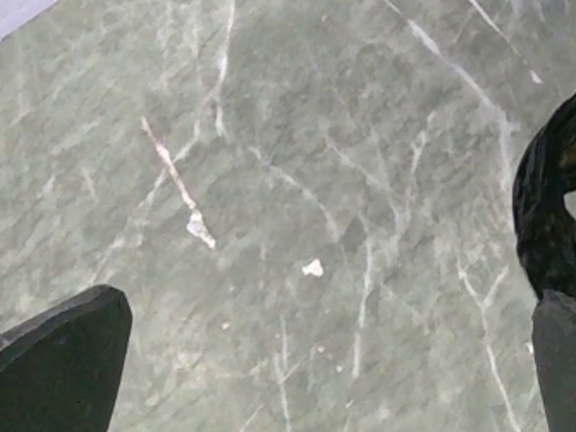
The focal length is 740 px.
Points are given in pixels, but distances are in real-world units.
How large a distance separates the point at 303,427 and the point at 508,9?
0.949ft

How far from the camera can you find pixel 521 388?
0.408 metres

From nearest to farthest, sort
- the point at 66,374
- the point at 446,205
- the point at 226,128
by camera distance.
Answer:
the point at 66,374, the point at 446,205, the point at 226,128

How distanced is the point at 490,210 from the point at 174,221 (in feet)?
0.653

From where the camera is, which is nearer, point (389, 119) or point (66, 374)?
point (66, 374)

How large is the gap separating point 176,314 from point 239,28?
0.195m

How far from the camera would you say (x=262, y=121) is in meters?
0.486

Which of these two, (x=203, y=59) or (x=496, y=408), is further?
(x=203, y=59)

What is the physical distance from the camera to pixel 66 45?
53.7cm

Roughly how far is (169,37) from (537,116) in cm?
25.3

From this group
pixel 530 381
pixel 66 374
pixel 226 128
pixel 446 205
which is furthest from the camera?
pixel 226 128

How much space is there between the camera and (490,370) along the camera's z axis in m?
0.414

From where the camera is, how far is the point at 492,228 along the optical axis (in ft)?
1.422

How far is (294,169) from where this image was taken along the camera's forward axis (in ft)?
1.552

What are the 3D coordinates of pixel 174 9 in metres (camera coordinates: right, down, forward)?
(-0.077, -0.143, 0.523)

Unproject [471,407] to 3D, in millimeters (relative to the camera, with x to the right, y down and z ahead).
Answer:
(105, 108, 412)

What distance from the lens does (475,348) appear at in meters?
0.420

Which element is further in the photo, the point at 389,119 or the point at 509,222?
the point at 389,119

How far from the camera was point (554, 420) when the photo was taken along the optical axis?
0.130 meters

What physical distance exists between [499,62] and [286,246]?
0.177 meters

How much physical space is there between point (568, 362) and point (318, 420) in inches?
12.88

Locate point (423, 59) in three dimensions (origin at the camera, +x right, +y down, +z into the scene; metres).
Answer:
(0.088, -0.100, 0.470)

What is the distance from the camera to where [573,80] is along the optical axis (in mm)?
444
